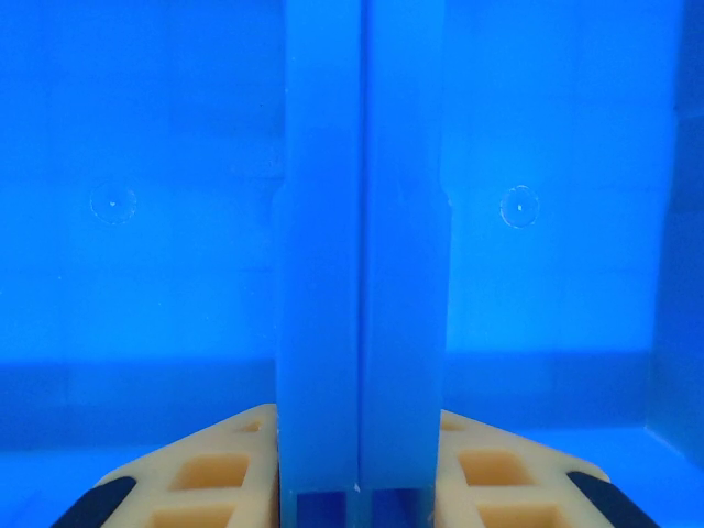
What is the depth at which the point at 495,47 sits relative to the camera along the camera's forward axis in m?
0.167

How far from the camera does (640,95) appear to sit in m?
0.175

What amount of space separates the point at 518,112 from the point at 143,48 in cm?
14.4

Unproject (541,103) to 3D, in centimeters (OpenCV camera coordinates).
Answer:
(7.9, -6.5, 17.2)

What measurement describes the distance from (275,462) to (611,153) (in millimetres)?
180

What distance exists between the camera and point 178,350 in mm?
166

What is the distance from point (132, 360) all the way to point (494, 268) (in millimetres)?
148

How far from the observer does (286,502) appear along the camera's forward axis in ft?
0.185

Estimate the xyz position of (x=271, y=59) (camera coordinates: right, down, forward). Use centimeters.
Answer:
(-2.7, -7.6, 15.8)

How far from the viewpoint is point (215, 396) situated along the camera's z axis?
169 millimetres

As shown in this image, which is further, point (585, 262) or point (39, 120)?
point (585, 262)

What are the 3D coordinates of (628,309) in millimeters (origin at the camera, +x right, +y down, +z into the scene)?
(121, 19, 183)

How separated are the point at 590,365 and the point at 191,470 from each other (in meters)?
0.177

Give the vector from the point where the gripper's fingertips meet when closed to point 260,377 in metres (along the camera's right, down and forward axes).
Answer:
(-0.034, 0.009, 0.076)

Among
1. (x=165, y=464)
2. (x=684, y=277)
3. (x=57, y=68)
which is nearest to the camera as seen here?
(x=165, y=464)

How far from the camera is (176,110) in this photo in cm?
15.7

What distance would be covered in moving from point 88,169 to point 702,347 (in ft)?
0.788

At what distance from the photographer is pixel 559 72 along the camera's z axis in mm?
171

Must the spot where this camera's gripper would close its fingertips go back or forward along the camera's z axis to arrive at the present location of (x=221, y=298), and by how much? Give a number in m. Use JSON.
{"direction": "forward", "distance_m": 0.074}

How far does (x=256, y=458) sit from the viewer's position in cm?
6.8

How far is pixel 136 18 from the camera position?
5.89 inches

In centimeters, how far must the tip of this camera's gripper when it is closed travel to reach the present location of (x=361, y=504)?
3.3

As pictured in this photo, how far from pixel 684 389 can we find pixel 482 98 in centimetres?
14.3

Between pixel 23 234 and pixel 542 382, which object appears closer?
pixel 23 234

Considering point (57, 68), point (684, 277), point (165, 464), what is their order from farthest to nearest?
point (684, 277), point (57, 68), point (165, 464)

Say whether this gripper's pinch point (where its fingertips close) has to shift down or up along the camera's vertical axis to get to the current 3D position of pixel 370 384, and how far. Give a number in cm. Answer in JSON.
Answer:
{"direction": "up", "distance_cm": 1.9}

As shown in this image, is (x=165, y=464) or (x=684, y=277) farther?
(x=684, y=277)
